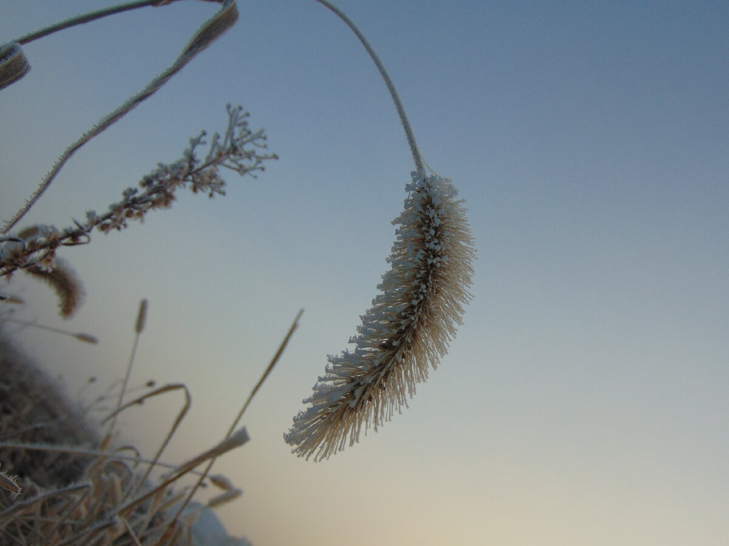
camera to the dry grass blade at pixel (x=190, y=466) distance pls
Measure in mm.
286
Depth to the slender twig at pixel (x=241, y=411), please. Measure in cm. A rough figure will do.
33
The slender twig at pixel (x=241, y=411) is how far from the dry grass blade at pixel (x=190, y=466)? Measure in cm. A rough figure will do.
5
